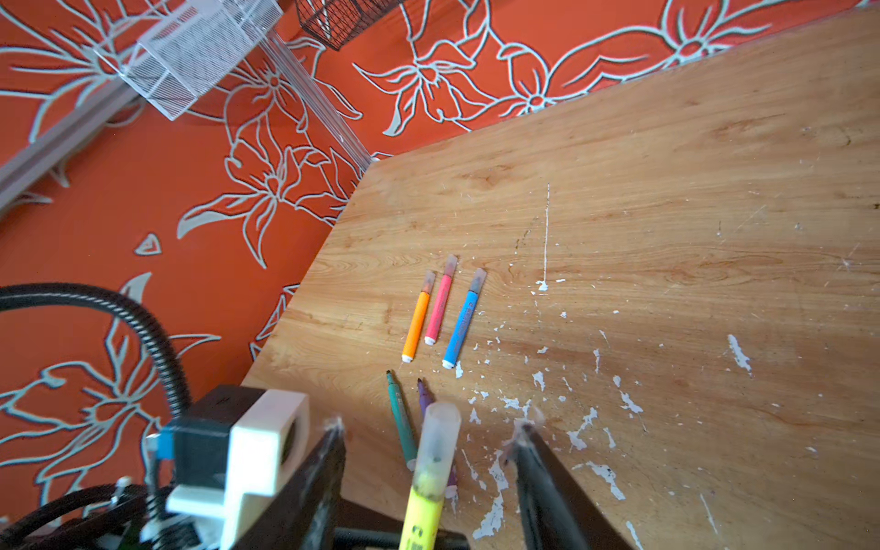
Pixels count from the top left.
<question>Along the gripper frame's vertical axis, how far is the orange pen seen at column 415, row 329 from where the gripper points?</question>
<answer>Down: 18.3 cm</answer>
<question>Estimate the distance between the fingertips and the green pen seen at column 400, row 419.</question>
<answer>30.0 cm</answer>
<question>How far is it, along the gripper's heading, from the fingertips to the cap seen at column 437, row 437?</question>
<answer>2.2 cm</answer>
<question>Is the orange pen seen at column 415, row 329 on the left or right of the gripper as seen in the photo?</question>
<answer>Left</answer>
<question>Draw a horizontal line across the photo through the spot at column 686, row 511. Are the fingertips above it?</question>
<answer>Yes</answer>
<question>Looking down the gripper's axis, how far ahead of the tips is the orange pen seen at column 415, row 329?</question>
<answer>29.0 cm</answer>
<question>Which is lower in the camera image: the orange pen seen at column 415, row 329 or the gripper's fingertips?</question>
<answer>The gripper's fingertips</answer>
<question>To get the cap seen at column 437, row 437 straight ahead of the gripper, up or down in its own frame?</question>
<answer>Down</answer>
